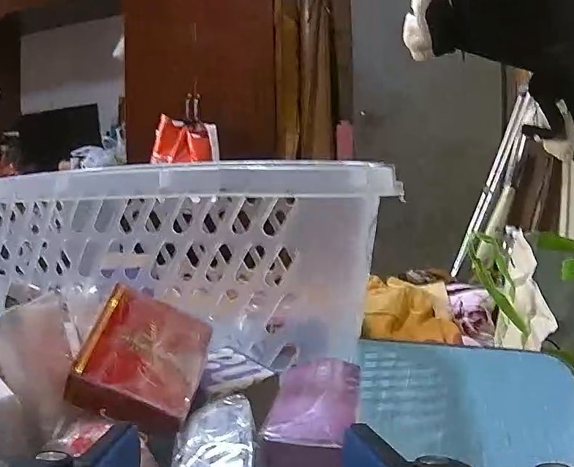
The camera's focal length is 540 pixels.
Question: The spot at 54,219 — depth? Answer in a sentence.
Answer: The range from the camera to the spot at 54,219 is 30 centimetres.

Question: The spot at 85,64 — depth? Answer in a sentence.
Answer: The range from the camera to the spot at 85,64 is 312 centimetres.

Question: The spot at 22,227 — depth? Answer in a sentence.
Answer: The range from the camera to the spot at 22,227 is 31 centimetres.

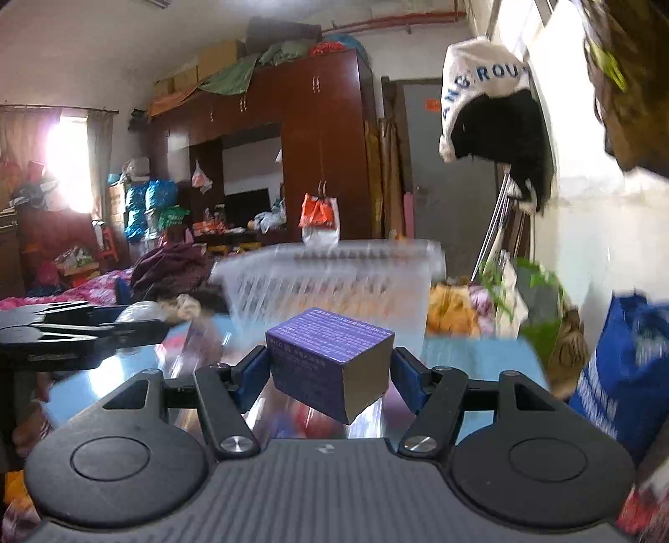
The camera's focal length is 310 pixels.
Question: The spot at 573,255 — depth? Answer in a sentence.
Answer: The range from the camera to the spot at 573,255 is 87 centimetres.

Question: The spot at 365,227 — depth? Answer in a sentence.
Answer: The range from the camera to the spot at 365,227 is 256 centimetres.

Question: The spot at 360,68 — depth? Answer in a sentence.
Answer: The range from the camera to the spot at 360,68 is 227 centimetres.

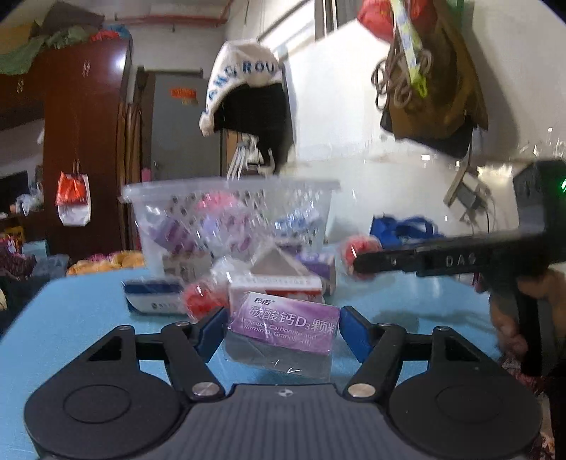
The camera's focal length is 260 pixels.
Question: The spot at 267,254 — depth? Answer in a sentence.
Answer: The range from the camera to the spot at 267,254 is 23 centimetres.

Question: The spot at 245,123 — depth? Answer in a sentence.
Answer: The range from the camera to the spot at 245,123 is 130 centimetres.

Question: The spot at 86,192 — depth? Answer in a sentence.
Answer: The range from the camera to the spot at 86,192 is 178 centimetres.

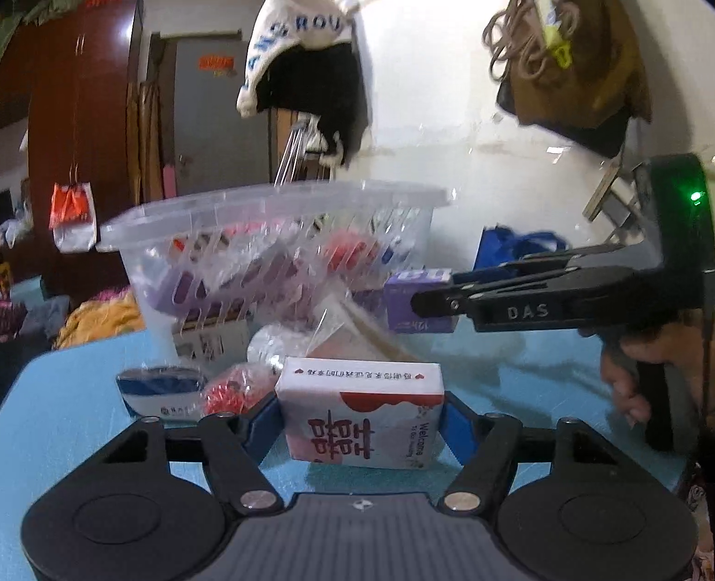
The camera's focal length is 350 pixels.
Question: The spot at 588,406 — depth? Answer in a sentence.
Answer: The range from the camera to the spot at 588,406 is 20 centimetres.

Question: The spot at 581,74 — depth? Answer in a sentence.
Answer: The range from the camera to the spot at 581,74 is 36 centimetres.

Question: The spot at 139,214 — depth? Answer in a sentence.
Answer: The range from the camera to the spot at 139,214 is 30 centimetres.

